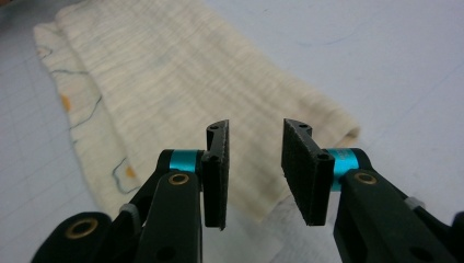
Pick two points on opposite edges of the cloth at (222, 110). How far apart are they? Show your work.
Actual size ≈ 21.5 cm
Edges: (66, 110), (343, 110)
Apparent size = 343 − 66 = 277 px
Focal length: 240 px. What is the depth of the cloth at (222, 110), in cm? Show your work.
Depth = focal length × actual size / apparent size = 240 × 21.5 / 277 = 18.6 cm
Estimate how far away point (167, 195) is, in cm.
6.1
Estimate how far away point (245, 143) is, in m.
0.16
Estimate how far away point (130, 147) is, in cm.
17.0
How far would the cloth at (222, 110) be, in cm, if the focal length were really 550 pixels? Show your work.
Depth = focal length × actual size / apparent size = 550 × 21.5 / 277 = 42.7 cm
